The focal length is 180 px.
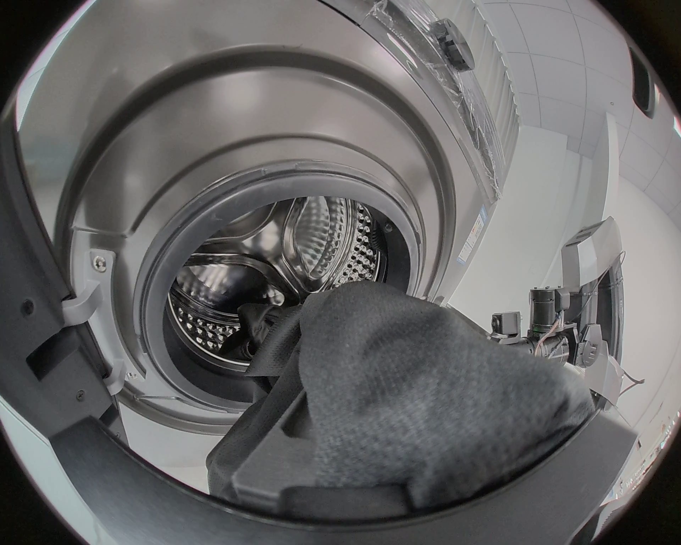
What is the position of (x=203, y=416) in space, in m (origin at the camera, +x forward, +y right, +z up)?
(0.160, -0.174, -0.183)

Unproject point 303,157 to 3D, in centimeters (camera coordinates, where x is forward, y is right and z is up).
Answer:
(10.3, -2.3, 7.2)

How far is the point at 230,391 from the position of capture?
0.193 meters

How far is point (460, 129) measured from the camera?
0.143 meters

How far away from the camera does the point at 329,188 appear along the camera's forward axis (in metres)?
0.118

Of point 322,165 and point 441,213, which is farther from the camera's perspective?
point 441,213

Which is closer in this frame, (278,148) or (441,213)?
(278,148)

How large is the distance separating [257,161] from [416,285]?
245 millimetres

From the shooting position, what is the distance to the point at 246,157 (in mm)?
87

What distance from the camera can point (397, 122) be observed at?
11.8cm

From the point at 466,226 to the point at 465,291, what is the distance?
2.380m

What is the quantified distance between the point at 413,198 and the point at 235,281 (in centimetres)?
41.8

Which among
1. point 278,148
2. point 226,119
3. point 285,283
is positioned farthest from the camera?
point 285,283

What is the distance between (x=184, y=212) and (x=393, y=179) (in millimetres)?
158

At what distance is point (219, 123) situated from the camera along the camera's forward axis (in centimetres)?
7.0

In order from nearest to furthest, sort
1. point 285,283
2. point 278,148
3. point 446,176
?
point 278,148
point 446,176
point 285,283

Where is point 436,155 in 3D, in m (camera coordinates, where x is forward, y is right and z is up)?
(0.151, 0.096, 0.116)

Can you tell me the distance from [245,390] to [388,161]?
327 millimetres

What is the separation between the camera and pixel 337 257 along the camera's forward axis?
21.51 inches

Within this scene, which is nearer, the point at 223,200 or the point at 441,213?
the point at 223,200

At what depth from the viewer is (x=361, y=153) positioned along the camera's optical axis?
12.3 centimetres

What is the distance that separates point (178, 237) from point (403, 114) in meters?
0.181

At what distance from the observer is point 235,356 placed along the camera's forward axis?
10.51 inches
